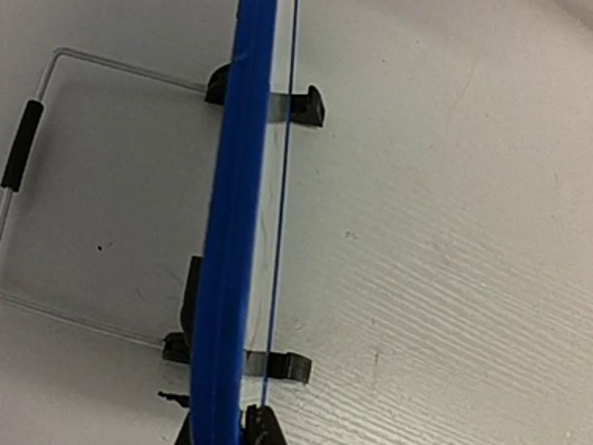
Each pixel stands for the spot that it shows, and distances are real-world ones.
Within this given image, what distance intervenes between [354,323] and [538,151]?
21.1 cm

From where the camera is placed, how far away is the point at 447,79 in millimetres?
390

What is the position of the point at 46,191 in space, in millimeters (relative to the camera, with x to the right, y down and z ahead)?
(-143, -16, 284)

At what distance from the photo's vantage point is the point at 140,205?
0.975ft

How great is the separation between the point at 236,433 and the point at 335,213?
26.1cm

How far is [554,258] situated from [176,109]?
28.2 cm

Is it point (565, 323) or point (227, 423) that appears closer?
point (227, 423)

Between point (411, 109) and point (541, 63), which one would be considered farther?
point (541, 63)

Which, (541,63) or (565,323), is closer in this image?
(565,323)

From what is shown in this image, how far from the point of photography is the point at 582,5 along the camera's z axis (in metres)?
0.494

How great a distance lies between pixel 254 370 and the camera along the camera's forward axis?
276 millimetres

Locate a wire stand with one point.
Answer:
(22, 148)

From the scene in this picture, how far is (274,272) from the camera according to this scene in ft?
0.984

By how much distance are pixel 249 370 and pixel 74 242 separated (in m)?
0.118

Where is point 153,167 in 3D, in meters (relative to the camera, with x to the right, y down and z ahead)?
(-0.084, -0.032, 0.307)

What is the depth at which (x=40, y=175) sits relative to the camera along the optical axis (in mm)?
285

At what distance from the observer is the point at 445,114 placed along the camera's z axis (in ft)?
1.235

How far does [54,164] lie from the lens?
290 millimetres
